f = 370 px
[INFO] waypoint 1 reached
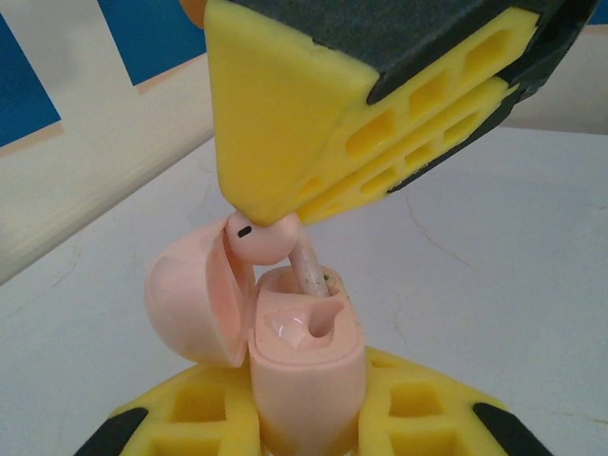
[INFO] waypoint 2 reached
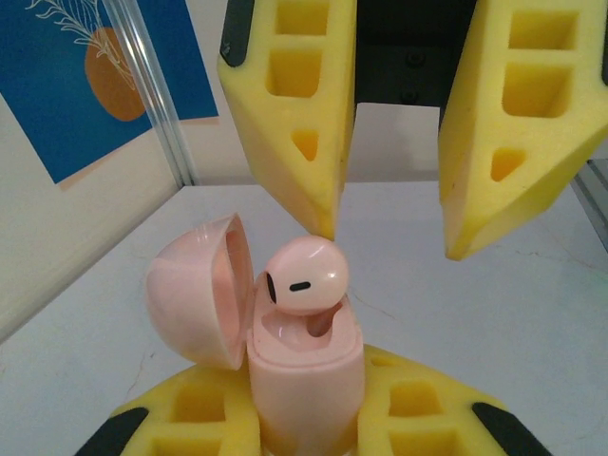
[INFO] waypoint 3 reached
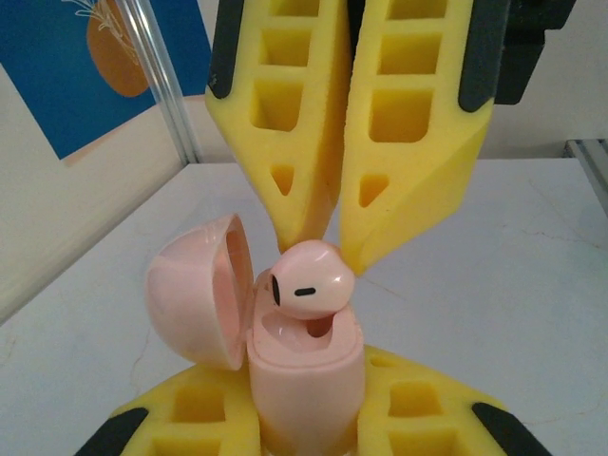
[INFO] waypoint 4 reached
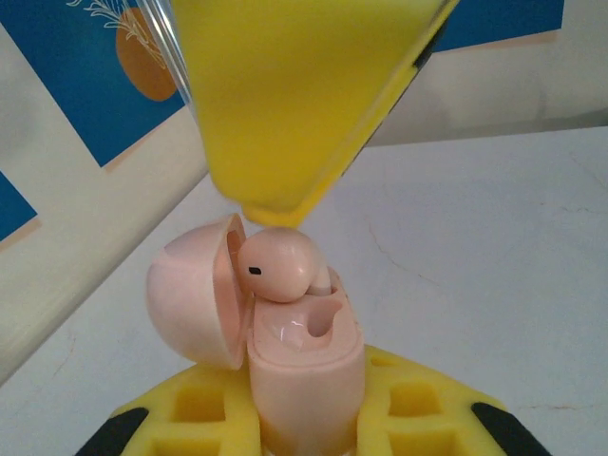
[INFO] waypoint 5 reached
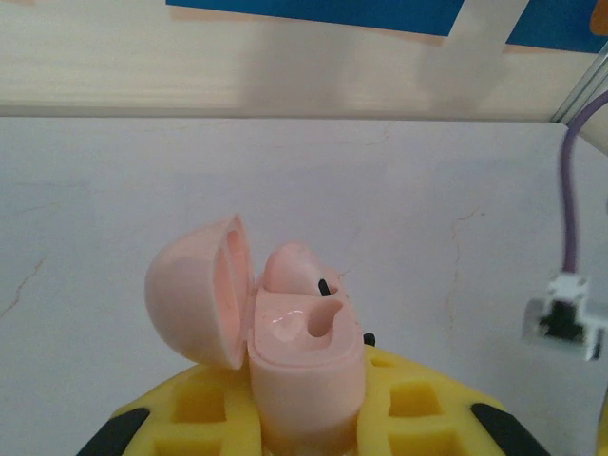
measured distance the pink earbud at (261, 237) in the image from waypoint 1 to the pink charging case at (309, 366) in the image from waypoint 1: 0.028 metres
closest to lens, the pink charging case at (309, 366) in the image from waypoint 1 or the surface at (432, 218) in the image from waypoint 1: the pink charging case at (309, 366) in the image from waypoint 1
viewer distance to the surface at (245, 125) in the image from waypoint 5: 0.518 metres
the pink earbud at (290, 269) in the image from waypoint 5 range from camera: 0.079 metres
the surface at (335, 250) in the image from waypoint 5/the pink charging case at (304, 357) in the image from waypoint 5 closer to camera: the pink charging case at (304, 357) in the image from waypoint 5
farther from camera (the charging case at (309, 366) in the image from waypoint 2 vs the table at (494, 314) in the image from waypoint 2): the table
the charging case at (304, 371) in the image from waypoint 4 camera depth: 0.059 metres
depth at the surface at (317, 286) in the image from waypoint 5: 0.081 metres
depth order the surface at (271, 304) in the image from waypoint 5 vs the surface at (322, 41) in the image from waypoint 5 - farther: the surface at (322, 41) in the image from waypoint 5
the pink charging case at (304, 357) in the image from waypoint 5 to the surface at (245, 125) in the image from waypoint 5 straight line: 0.492 metres
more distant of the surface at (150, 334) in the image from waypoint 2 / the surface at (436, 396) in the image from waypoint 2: the surface at (150, 334) in the image from waypoint 2
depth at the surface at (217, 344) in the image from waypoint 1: 0.059 metres
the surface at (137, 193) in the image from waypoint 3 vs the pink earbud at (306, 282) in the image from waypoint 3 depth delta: 0.655 metres
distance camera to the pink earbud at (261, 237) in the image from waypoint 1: 0.074 metres
